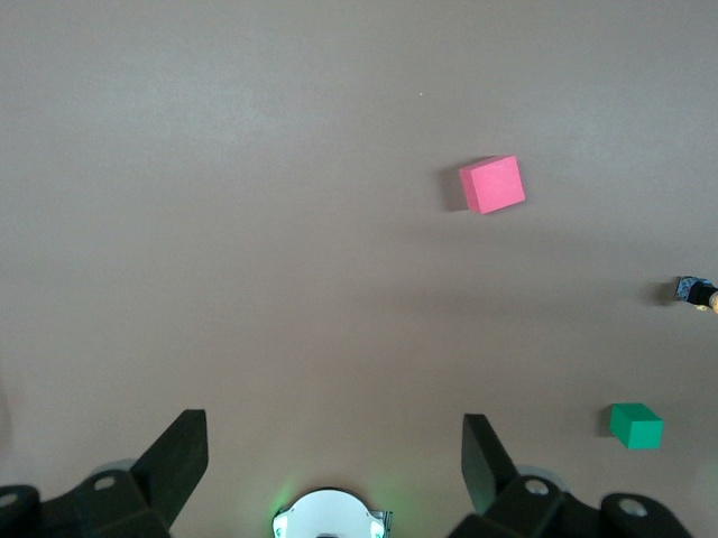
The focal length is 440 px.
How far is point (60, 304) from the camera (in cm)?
63.8
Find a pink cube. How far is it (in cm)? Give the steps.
Position in the image: (491, 179)
Edges: (486, 159), (499, 208)
Size in the image = √((499 - 486)² + (208 - 159)²) = 51 px
Physical size ≈ 6.4 cm
Depth = focal length × physical size / size in the image = 440 × 6.4 / 51 = 55.2 cm
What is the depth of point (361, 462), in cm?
71.9
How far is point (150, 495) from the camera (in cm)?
11.3
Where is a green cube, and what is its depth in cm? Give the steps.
Position in the image: (636, 425)
Edges: (636, 404), (636, 448)
Size in the image = 448 - 404 = 44 px
Physical size ≈ 6.9 cm
Depth = focal length × physical size / size in the image = 440 × 6.9 / 44 = 69.0 cm
